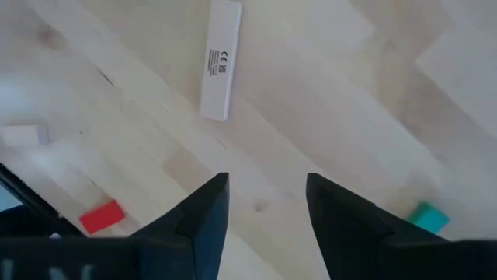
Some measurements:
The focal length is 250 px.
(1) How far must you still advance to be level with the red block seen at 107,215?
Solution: 7.9 inches
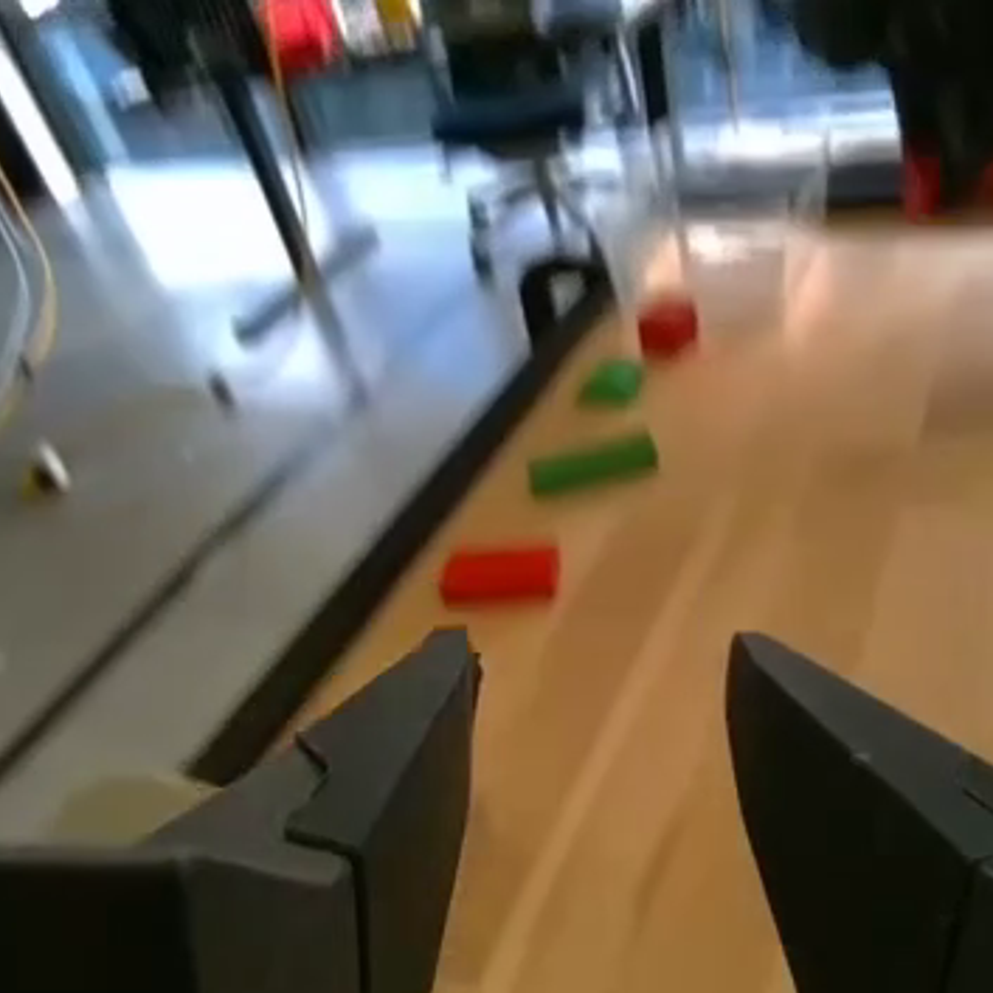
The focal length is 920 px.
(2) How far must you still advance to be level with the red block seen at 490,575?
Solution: 13.4 inches
